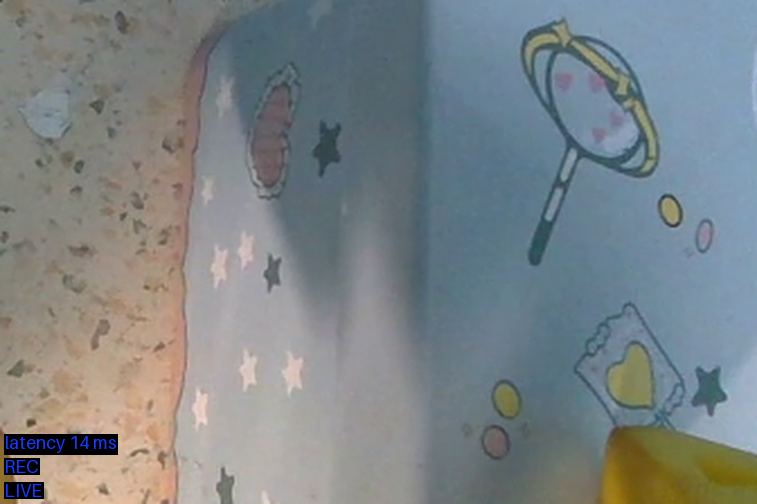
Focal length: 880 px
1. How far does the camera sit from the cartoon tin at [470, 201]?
85 mm
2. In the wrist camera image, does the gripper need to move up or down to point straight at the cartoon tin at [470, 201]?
up
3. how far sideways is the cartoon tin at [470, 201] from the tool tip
right 16 mm
